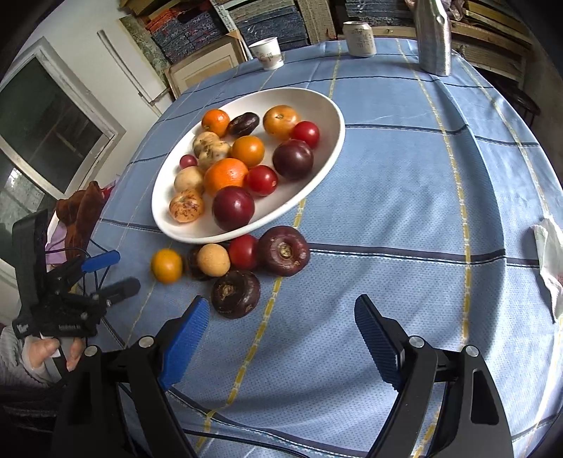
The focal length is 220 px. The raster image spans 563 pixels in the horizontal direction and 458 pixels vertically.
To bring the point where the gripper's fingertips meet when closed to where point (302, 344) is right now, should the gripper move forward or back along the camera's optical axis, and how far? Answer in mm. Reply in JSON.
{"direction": "forward", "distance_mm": 19}

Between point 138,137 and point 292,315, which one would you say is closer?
point 292,315

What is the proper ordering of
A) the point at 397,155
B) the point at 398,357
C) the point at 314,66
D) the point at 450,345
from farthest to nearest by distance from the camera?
the point at 314,66 → the point at 397,155 → the point at 450,345 → the point at 398,357

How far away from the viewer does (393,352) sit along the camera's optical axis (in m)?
0.067

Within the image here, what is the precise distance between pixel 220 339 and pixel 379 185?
0.202 metres

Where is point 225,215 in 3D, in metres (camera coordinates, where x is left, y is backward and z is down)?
(0.049, -0.180, -0.021)

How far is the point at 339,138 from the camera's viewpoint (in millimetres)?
180

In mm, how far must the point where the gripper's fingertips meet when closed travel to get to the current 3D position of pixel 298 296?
42

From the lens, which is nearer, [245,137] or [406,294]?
[406,294]

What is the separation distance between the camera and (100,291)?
14.1cm

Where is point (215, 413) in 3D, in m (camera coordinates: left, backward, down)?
(0.051, -0.120, 0.131)

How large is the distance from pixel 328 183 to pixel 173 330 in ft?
0.613

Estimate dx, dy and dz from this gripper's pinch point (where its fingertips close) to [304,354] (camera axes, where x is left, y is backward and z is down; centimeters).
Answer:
(-1.5, -1.5, 4.8)

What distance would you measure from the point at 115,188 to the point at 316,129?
1.653ft

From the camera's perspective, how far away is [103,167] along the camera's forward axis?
93.4 centimetres

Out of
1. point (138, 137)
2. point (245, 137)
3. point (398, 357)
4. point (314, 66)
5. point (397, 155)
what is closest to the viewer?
point (398, 357)

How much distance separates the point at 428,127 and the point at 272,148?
0.658ft

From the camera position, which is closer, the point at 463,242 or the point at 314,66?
the point at 463,242

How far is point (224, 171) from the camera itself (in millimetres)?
197

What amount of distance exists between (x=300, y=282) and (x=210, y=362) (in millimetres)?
107

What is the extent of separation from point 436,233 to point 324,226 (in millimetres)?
101

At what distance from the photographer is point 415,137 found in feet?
0.647

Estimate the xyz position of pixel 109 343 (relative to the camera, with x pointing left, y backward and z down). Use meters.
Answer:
(0.245, -0.207, 0.146)

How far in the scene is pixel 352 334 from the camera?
14.2cm

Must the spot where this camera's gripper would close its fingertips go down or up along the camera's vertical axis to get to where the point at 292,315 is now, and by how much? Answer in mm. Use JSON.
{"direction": "down", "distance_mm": 23}

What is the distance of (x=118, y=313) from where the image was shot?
0.753ft

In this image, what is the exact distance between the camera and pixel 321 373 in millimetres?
134
